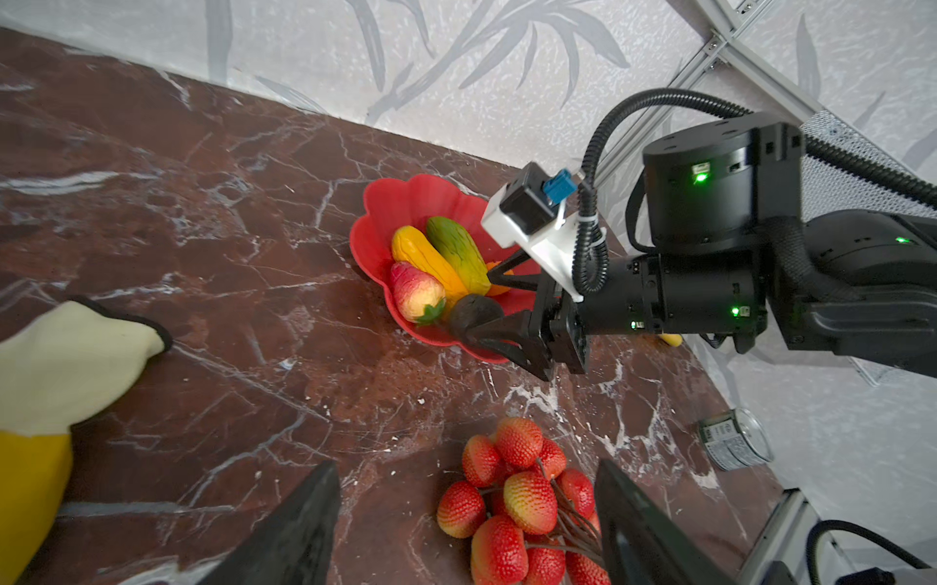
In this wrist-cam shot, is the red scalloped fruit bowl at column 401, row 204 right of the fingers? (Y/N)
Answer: N
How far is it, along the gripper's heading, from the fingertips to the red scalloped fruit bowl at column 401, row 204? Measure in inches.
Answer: I'd say 14.1 in.
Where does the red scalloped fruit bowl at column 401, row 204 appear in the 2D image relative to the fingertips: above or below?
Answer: In the 2D image, the red scalloped fruit bowl at column 401, row 204 is above the fingertips.
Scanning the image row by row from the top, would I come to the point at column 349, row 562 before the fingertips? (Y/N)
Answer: N.
